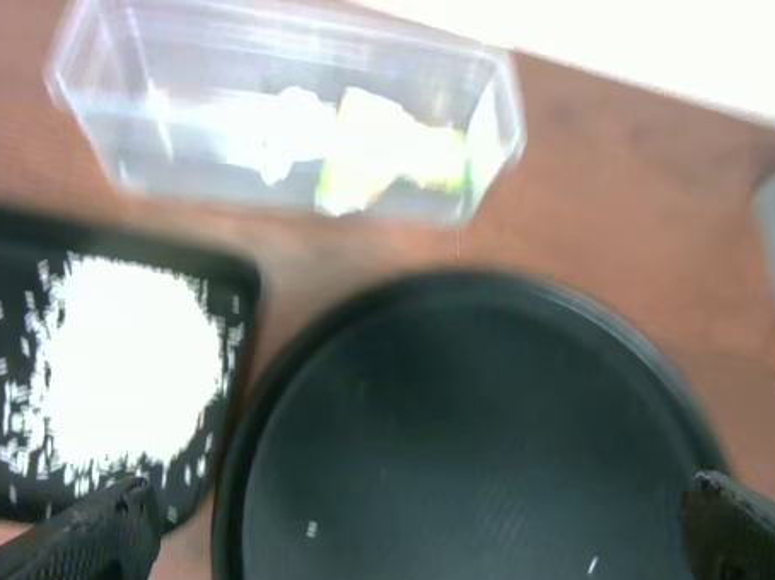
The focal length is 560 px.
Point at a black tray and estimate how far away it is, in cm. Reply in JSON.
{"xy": [473, 446], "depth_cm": 39.1}
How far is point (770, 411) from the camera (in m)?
0.465
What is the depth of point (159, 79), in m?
0.460
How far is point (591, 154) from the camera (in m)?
0.572
